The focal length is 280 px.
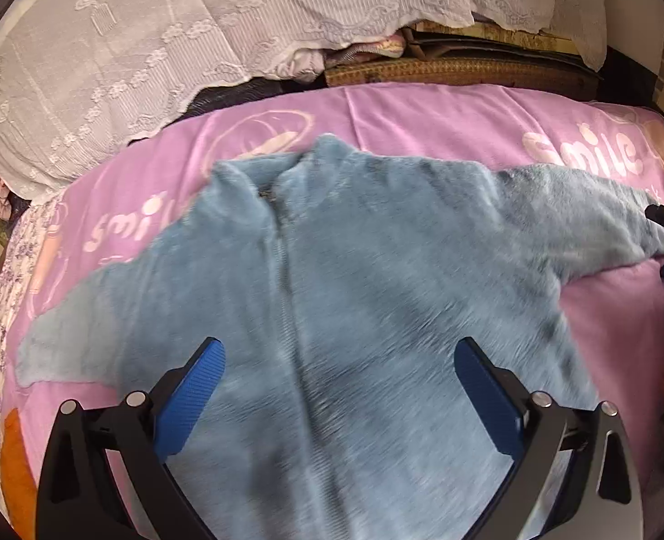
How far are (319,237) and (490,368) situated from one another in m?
0.166

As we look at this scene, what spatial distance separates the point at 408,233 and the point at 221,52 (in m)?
0.514

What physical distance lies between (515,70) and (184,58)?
67.7 cm

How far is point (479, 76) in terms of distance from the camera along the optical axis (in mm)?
399

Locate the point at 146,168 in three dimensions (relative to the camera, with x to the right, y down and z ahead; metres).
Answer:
(-0.307, -0.164, 0.362)

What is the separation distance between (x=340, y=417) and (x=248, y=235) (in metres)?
0.169

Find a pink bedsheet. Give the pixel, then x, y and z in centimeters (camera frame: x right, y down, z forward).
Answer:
[433,119], at (11.4, -17.0, 26.9)

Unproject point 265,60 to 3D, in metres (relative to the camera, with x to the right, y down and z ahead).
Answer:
(-0.129, -0.394, 0.408)

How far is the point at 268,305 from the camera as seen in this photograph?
19.4 cm

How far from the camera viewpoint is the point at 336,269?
199mm

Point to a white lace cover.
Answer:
(160, 42)

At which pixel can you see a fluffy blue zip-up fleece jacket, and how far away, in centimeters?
(351, 292), 18.6 centimeters

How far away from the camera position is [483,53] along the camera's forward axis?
36.6cm

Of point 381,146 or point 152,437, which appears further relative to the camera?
point 381,146

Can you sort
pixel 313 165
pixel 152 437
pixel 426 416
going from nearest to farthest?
1. pixel 152 437
2. pixel 426 416
3. pixel 313 165

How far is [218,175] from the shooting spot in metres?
0.252

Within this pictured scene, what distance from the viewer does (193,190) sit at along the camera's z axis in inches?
12.38

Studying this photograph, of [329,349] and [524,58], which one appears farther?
[524,58]

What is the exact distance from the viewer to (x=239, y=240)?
23.7cm

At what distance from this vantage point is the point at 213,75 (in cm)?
42.5

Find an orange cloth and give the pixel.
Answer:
[15,474]
